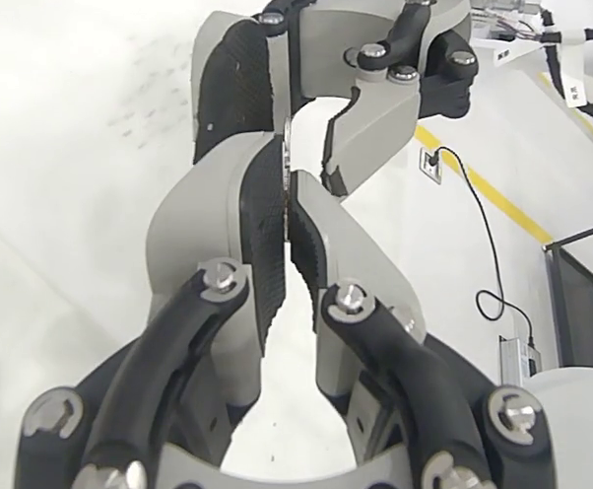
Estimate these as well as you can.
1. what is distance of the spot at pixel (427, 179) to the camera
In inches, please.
72 in.
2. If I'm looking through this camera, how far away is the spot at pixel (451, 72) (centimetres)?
16 cm.
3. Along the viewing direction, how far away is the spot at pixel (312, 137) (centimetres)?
39 cm.
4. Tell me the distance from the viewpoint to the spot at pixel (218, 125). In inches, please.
6 in.
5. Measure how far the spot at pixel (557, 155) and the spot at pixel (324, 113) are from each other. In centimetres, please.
300 cm.
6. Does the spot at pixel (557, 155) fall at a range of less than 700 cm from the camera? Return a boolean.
True
